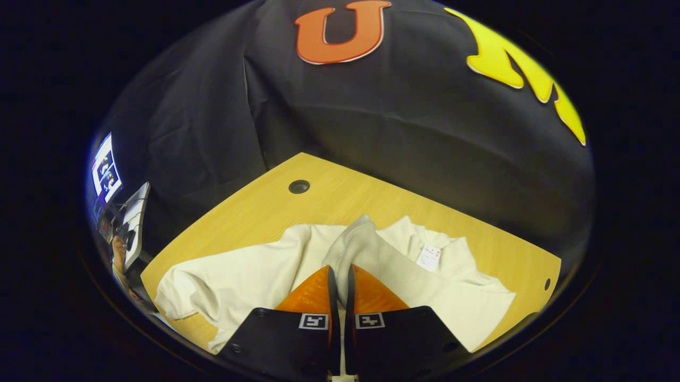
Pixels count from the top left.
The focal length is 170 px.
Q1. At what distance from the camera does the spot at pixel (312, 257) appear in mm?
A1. 269

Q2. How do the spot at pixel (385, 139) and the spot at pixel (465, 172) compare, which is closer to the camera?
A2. spot at pixel (465, 172)

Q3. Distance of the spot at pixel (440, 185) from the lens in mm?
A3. 353

